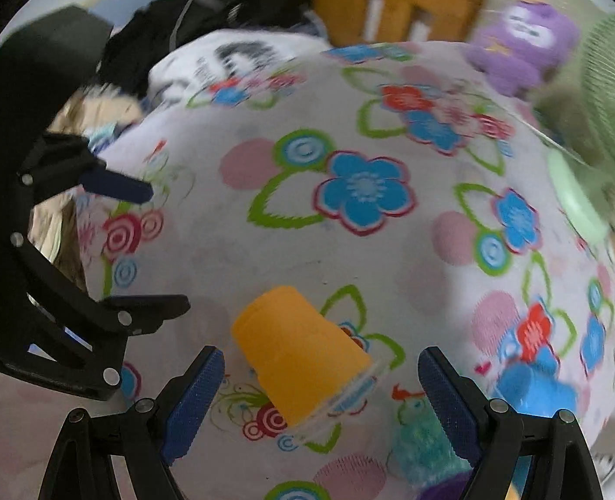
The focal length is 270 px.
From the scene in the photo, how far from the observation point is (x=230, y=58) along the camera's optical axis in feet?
1.313

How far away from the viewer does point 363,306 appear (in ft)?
0.659

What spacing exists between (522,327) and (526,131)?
0.303 metres

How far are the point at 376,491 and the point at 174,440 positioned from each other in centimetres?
19.7

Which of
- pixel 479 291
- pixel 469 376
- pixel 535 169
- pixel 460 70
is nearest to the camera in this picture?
pixel 469 376

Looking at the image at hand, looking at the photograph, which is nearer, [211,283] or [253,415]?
[253,415]

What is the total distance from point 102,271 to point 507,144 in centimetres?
49.3

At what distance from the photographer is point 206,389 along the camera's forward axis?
90mm

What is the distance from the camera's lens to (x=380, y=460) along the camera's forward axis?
0.162m

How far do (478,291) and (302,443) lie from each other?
19.9cm

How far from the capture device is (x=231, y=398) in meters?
0.177

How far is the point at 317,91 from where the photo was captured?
0.270 metres

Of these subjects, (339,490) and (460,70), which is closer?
(339,490)

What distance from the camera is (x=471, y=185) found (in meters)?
0.239

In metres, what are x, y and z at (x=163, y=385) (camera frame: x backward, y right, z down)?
(-0.177, -0.120, 0.107)

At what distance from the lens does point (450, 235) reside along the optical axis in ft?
0.723

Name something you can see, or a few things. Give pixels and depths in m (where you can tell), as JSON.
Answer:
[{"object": "cup", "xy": [301, 356], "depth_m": 0.131}, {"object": "purple plush", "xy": [523, 35]}]

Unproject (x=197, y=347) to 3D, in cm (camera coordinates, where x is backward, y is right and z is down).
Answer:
(-18.9, -8.8, 7.5)
